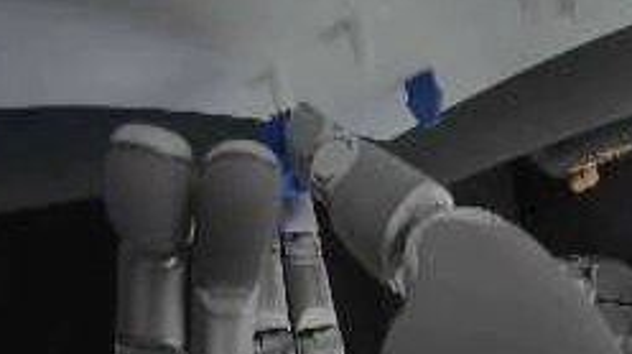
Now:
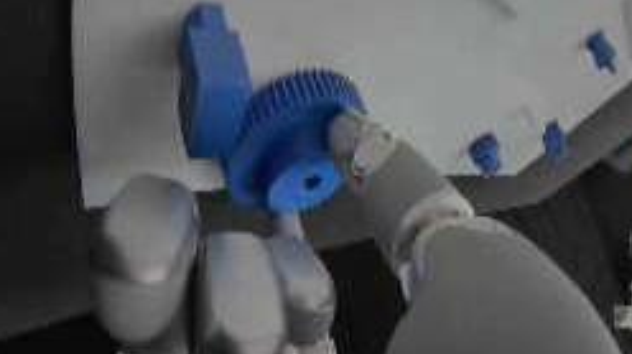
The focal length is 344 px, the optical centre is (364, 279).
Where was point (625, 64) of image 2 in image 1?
[556, 16]
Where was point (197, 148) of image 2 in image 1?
moved
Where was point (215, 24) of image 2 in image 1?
moved
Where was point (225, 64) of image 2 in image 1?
moved
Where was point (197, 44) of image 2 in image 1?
moved
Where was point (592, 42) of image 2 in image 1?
out of view
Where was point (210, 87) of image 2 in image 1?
moved
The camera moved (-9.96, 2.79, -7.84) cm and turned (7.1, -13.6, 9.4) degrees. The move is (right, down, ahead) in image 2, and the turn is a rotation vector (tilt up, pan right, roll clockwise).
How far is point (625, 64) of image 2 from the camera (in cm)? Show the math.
Same point in image 1: (556, 16)
Lens distortion: too large to triangulate
Depth: about 21.3 cm
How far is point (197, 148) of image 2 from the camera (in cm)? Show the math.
Same point in image 1: it moved, so can't triangulate
Depth: about 7.4 cm
